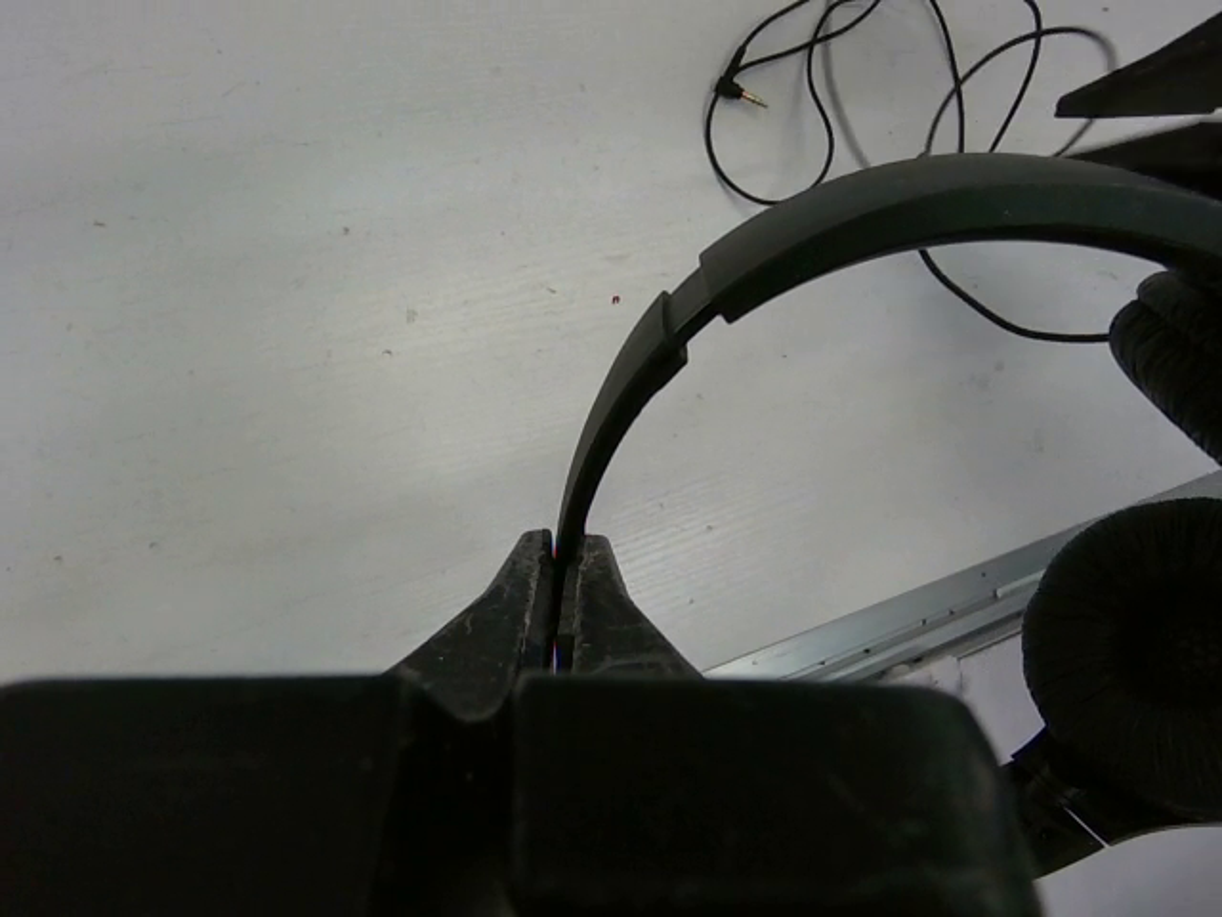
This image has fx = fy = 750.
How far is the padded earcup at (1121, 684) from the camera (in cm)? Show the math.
Physical size ≈ 6.0 cm
Opposite edges: (1121, 512), (1121, 788)
Apparent size = 788 − 512 = 276 px
Distance from the camera = focal length × physical size / apparent size = 750 × 6.0 / 276 = 16.3 cm
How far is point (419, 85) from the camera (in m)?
0.334
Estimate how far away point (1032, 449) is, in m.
0.439
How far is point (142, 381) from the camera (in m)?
0.304
